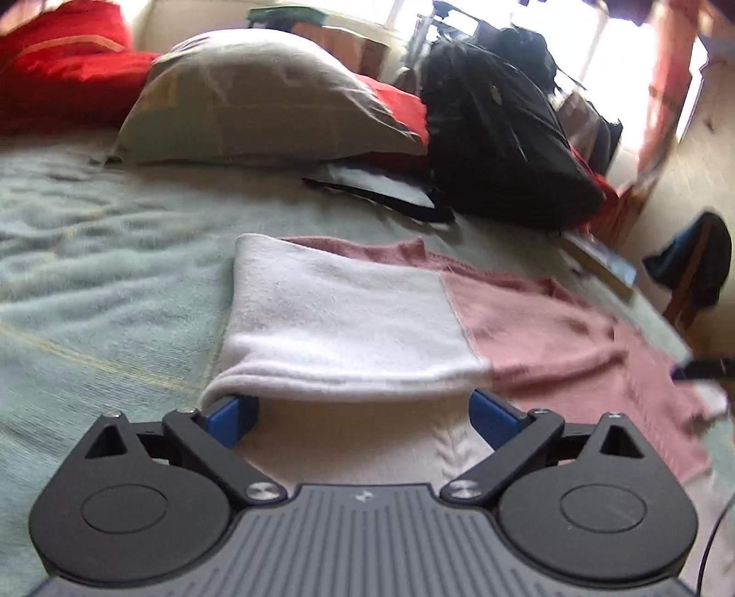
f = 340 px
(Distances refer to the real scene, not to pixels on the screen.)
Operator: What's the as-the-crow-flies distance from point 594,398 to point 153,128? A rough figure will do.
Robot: 562 millimeters
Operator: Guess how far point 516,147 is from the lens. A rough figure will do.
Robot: 409 millimeters
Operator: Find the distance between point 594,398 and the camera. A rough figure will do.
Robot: 223 millimeters
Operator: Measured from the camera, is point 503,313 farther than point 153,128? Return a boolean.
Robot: false
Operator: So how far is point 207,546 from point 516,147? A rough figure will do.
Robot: 514 millimeters
